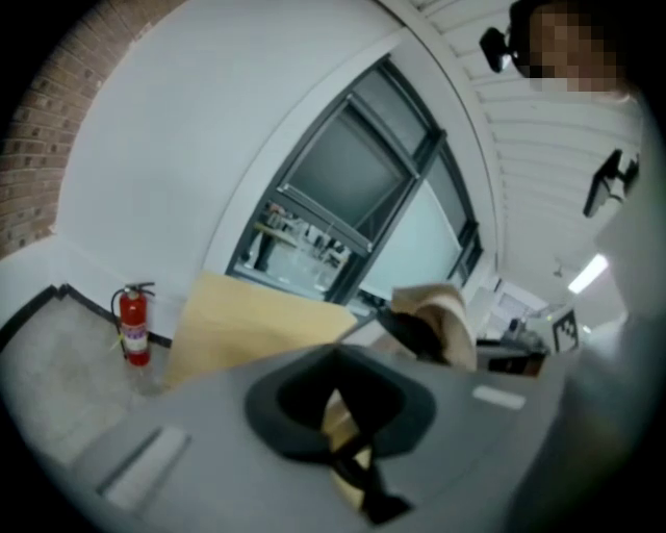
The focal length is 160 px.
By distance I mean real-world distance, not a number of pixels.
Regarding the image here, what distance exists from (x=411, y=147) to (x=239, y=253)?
5.904 feet

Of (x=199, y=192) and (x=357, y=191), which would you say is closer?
(x=199, y=192)

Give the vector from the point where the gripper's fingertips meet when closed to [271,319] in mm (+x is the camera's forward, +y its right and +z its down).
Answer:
(316, -196, 100)

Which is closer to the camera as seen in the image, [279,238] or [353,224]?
[353,224]

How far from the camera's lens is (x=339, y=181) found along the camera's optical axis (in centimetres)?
116.0

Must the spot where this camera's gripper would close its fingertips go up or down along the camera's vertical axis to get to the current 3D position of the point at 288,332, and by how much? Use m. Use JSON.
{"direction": "down", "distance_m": 0.135}

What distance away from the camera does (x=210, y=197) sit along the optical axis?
1.611ft

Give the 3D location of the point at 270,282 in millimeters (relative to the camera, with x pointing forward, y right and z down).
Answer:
(1250, -547, 135)

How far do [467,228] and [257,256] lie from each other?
10.629ft

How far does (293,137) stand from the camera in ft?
1.792

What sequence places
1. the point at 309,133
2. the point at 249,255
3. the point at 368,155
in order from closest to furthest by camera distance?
the point at 309,133 < the point at 368,155 < the point at 249,255

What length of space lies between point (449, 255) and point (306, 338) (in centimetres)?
238.7

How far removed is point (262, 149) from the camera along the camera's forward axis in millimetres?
513

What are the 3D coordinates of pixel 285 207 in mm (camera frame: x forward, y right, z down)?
(894, -302, -358)

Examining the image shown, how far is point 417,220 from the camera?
150.0 centimetres

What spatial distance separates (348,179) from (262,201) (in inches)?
28.10

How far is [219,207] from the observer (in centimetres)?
52.2

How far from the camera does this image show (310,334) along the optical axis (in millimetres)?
458

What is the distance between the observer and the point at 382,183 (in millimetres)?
1280

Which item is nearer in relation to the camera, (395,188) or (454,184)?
(395,188)

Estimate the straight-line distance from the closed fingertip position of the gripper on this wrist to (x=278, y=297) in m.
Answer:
0.491

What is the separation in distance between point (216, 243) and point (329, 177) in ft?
3.033

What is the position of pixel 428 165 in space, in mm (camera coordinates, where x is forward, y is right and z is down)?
(1188, 865, -951)

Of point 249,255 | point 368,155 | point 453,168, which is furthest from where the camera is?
point 249,255

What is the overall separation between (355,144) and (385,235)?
0.782 metres

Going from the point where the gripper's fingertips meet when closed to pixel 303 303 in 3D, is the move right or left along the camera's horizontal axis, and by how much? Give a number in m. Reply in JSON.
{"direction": "left", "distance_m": 0.135}

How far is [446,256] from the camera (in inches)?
78.45
